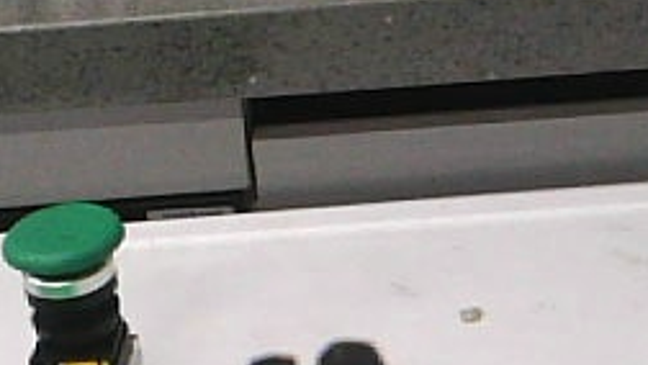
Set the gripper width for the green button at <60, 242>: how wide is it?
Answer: 3.7 centimeters
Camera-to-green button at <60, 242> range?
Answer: 39.3 centimeters
